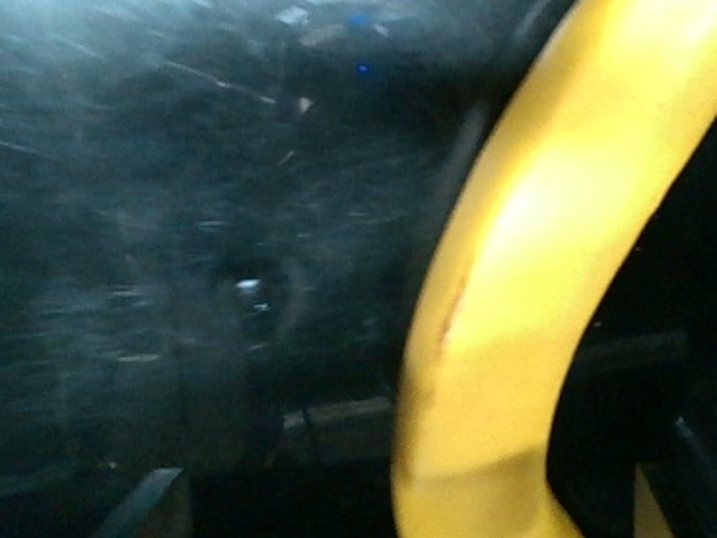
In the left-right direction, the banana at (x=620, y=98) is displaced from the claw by 4.1cm to the right.
